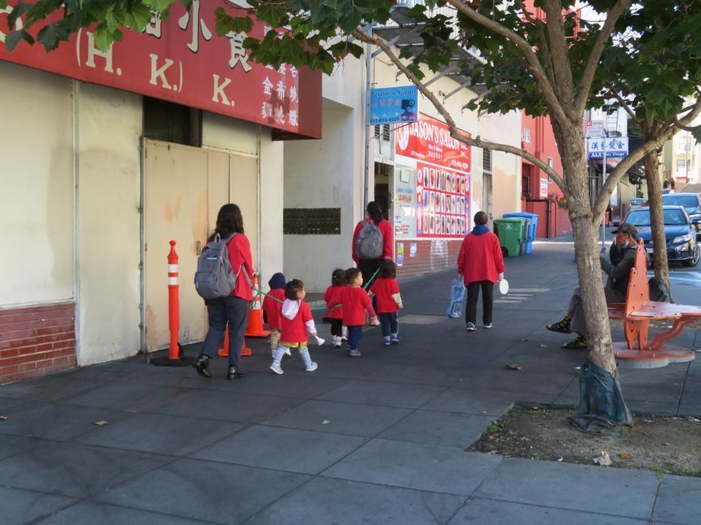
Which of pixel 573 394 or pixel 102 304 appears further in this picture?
pixel 102 304

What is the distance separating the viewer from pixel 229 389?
7430 mm

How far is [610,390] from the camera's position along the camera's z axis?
18.9ft

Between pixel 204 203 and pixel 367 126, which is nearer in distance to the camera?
pixel 204 203

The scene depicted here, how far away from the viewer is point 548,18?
6.30 meters

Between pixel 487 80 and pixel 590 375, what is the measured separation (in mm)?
5150

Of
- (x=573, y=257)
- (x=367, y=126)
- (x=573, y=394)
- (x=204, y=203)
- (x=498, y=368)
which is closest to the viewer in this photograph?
(x=573, y=394)

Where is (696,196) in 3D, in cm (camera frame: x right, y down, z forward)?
(1269, -242, 2847)

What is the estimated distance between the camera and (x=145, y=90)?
26.9ft

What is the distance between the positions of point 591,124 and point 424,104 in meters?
5.25

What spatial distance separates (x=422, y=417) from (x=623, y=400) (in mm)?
1621

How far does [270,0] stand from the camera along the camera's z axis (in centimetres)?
773

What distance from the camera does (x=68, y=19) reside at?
519 cm

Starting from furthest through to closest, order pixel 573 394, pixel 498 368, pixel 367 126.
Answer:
pixel 367 126, pixel 498 368, pixel 573 394

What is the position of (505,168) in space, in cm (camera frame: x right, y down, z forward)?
(529, -321, 2645)

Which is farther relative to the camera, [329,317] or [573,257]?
[573,257]

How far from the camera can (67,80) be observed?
8.09 metres

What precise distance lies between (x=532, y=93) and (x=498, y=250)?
229 centimetres

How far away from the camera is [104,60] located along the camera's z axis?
303 inches

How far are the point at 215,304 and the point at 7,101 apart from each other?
278 centimetres

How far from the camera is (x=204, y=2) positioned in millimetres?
9211

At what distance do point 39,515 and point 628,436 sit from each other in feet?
13.0

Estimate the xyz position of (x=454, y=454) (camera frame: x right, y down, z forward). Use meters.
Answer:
(0.71, 1.31, 5.30)
